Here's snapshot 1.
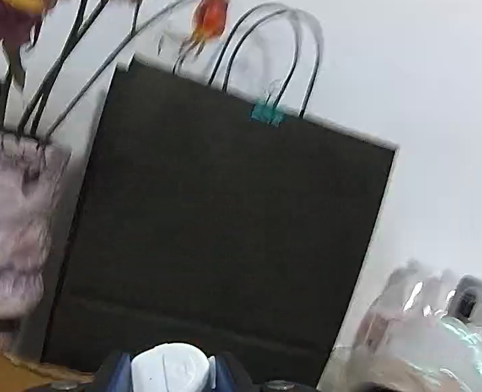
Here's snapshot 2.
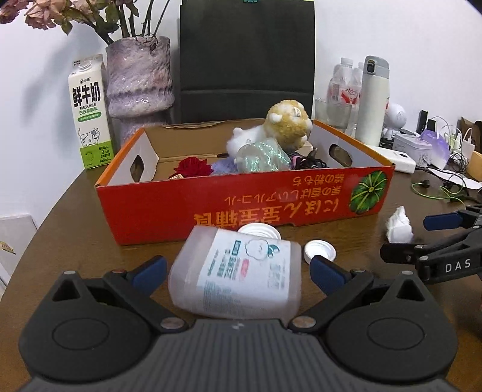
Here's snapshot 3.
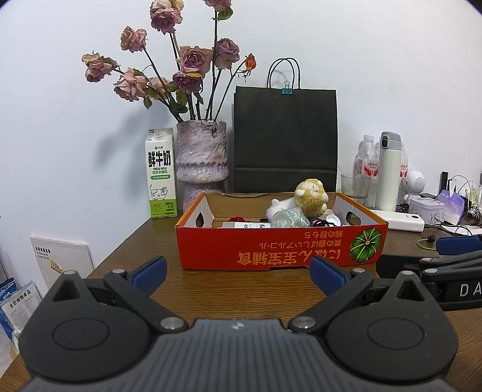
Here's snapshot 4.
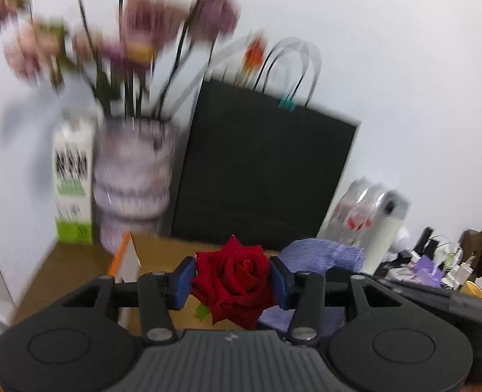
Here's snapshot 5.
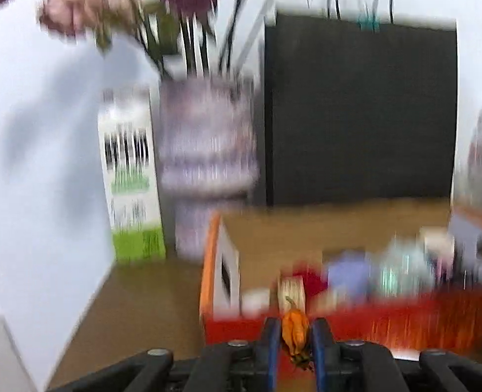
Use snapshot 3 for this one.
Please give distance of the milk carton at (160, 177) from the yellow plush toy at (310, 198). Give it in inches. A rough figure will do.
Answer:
Approximately 15 inches.
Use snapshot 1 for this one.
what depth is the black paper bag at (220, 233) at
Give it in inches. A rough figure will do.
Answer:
Approximately 17 inches.
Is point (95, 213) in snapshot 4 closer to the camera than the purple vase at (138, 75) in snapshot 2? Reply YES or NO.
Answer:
NO.
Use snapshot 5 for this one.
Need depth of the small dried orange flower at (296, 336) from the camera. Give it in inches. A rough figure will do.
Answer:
Approximately 5 inches.
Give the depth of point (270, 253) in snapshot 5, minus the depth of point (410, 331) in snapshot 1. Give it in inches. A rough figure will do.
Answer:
-4 inches.
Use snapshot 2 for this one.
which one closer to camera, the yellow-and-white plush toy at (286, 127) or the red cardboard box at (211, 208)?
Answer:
The red cardboard box.
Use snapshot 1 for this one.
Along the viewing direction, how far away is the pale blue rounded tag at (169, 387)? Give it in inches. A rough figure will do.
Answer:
Approximately 5 inches.
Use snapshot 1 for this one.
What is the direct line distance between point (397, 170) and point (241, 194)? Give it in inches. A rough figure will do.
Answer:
Approximately 10 inches.
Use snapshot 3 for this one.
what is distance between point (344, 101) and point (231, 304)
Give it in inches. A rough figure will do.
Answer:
Approximately 25 inches.
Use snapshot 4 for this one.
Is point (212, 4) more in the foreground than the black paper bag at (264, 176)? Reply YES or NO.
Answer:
YES.
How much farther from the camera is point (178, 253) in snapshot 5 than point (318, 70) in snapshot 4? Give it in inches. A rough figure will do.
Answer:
3 inches.
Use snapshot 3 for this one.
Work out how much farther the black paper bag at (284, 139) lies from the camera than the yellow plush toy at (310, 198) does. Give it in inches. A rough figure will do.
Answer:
Approximately 5 inches.
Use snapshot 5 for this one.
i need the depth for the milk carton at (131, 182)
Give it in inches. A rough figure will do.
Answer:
Approximately 19 inches.
